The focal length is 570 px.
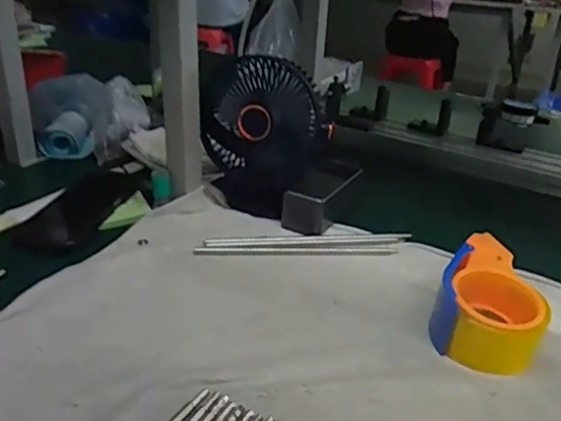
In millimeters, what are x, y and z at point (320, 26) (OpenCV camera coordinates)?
(65, -300, 926)

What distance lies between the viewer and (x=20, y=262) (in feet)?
1.935

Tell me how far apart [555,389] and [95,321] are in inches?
15.65

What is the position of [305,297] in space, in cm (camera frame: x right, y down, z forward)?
(2.5, 8.6, 55.7)

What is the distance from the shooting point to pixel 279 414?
0.433m

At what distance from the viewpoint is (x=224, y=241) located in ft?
2.149

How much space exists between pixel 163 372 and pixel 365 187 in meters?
0.431

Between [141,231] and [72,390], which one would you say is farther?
[141,231]

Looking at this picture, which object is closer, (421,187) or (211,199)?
(211,199)

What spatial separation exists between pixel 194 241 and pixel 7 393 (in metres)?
0.255

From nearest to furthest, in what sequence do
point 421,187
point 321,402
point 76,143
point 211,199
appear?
point 321,402, point 211,199, point 421,187, point 76,143

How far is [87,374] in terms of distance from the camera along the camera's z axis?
1.528ft

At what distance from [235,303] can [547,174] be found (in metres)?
0.516

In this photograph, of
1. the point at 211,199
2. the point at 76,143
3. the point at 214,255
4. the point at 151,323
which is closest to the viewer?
the point at 151,323

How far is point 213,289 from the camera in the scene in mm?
571

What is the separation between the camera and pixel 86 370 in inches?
18.50

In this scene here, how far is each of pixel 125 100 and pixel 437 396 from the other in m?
0.667

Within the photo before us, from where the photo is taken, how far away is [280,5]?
86.5 cm

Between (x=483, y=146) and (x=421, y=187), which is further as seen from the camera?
(x=483, y=146)

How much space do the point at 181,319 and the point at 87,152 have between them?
473 mm

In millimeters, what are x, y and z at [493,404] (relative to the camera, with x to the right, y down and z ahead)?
(169, 154, 447)

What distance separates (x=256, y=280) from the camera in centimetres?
58.8

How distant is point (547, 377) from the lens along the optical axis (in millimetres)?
475
